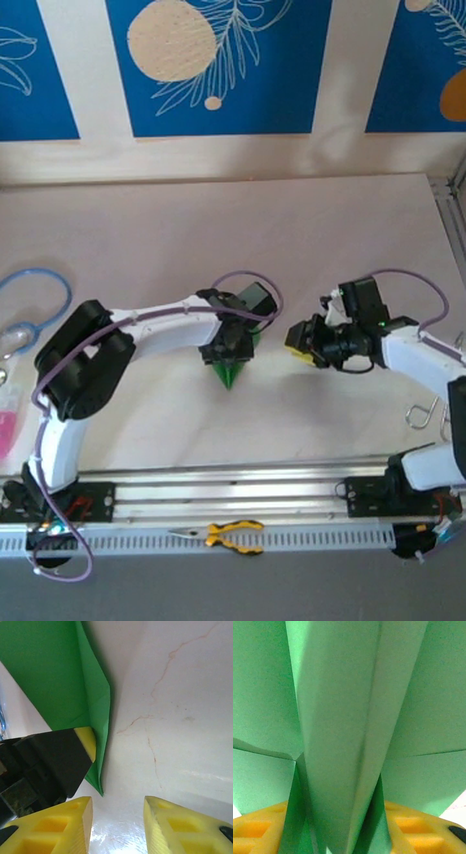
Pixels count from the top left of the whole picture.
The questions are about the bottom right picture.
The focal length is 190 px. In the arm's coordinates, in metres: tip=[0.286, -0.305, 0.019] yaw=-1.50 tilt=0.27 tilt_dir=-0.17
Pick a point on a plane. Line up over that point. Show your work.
Plane: at (340, 742)
Going straight down, the gripper lands at: (334, 808)
Gap right in the picture ~ 0.002 m
Gap up in the picture ~ 0.037 m
Picture right, in the arm's axes = (cos(yaw), sin(yaw)) = (cos(-1.50), sin(-1.50)) = (0.071, -0.997)
Picture up, in the arm's axes = (-sin(yaw), cos(yaw)) = (0.997, 0.071)
Move = gap right * picture right + gap up * picture up = 0.002 * (0.071, -0.997) + 0.037 * (0.997, 0.071) = (0.037, 0.001) m
Target = tip + move = (0.286, -0.305) + (0.037, 0.001) = (0.323, -0.304) m
Length of the move = sqrt(0.037**2 + 0.001**2) = 0.037 m
Lined up to begin with (within 0.02 m)? 0.037 >= 0.02, so no
